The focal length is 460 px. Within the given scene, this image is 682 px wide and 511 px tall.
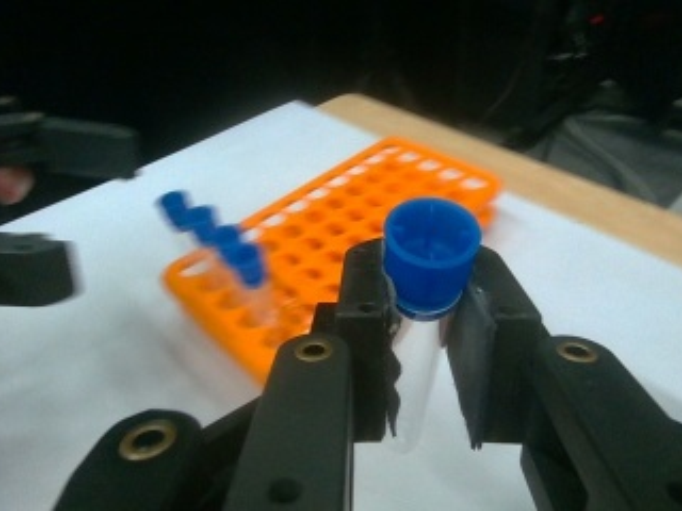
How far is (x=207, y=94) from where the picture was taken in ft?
4.047

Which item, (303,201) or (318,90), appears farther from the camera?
(318,90)

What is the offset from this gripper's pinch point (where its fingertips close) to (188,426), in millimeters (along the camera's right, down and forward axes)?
(-35, 15, -54)

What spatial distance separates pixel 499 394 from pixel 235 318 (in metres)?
0.225

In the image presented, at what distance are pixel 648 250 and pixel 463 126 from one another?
131.0cm

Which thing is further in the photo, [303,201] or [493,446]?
[303,201]

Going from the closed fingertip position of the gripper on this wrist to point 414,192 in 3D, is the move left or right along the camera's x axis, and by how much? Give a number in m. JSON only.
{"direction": "right", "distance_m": 0.042}

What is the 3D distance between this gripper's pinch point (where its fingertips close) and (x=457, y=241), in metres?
0.043

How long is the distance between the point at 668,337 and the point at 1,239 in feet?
1.179

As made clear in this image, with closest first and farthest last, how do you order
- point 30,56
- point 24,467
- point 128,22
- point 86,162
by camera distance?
point 86,162 → point 24,467 → point 30,56 → point 128,22

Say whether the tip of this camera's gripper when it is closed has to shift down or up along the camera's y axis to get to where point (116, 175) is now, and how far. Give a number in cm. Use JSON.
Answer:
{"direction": "up", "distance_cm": 4.6}

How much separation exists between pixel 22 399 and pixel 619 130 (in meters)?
1.949

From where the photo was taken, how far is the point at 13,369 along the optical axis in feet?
1.089

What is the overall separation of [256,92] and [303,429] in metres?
1.428

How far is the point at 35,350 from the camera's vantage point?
1.126ft

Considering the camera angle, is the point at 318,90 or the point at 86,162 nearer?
the point at 86,162

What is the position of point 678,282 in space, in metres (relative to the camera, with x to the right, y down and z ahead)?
(0.252, 0.020, 0.327)

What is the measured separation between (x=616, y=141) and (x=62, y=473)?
1.884 m

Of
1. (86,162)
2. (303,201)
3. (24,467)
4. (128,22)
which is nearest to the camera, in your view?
(86,162)

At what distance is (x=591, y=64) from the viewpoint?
1706 millimetres

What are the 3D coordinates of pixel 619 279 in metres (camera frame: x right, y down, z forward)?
(0.210, 0.019, 0.335)

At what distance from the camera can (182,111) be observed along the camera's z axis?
46.82 inches

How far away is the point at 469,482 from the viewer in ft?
0.795

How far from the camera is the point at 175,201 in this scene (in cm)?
25.8

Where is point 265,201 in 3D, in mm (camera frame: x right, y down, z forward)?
(-72, -53, 455)

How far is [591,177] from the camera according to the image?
1490 mm

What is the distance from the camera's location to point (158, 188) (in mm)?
492
